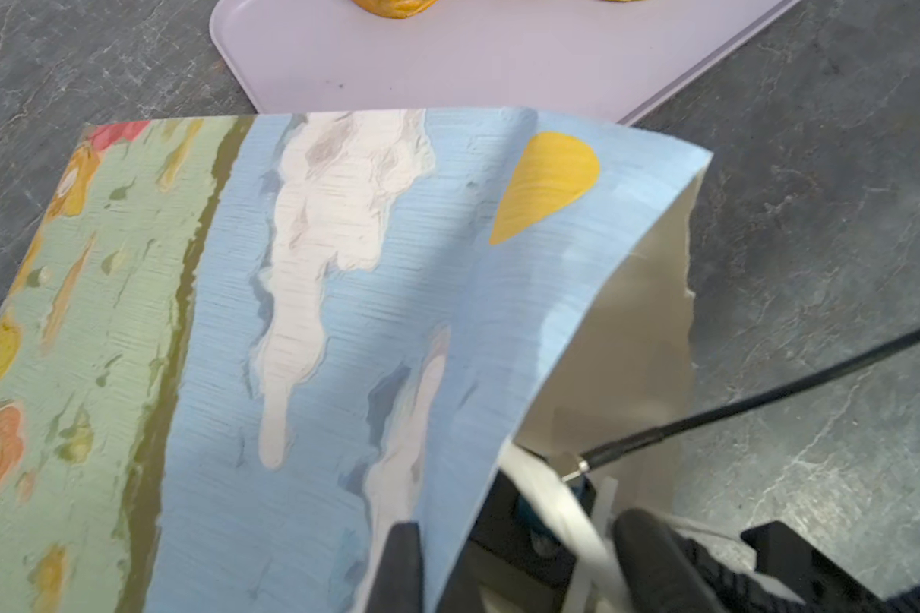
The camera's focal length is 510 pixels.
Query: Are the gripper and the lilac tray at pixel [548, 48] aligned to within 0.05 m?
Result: no
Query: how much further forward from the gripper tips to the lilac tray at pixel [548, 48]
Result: about 0.33 m
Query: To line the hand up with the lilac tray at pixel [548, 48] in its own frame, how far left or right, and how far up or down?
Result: 0.10 m right, 0.05 m up
